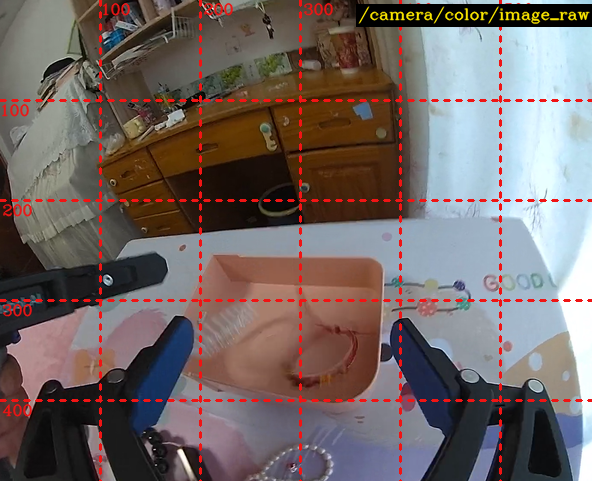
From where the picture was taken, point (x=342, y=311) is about 244 millimeters away.
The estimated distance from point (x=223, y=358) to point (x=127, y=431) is 206 millimeters.
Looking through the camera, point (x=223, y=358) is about 236 millimeters away.
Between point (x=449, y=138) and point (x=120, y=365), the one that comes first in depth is point (x=120, y=365).
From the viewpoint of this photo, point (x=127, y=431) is 44 millimeters away.
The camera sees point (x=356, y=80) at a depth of 646 millimeters.
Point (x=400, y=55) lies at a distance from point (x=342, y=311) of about 633 millimeters.
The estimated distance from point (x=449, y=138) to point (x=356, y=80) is 436 millimeters.
